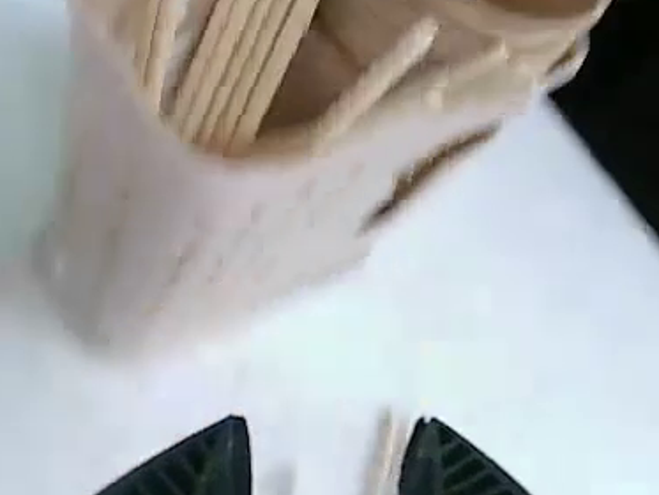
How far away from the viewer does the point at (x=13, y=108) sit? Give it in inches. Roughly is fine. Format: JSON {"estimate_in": 14}
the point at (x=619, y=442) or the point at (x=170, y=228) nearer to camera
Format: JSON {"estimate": "point at (x=170, y=228)"}
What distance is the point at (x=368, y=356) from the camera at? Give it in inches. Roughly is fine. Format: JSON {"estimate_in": 14}
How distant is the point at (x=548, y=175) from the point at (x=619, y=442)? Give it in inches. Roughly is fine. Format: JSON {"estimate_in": 6}
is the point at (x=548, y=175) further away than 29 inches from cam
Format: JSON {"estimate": false}
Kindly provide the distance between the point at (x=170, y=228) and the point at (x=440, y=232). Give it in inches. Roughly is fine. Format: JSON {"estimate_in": 8}
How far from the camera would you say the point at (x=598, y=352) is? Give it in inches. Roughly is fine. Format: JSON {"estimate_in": 16}
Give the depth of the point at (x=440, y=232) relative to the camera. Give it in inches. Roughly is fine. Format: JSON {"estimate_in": 16}
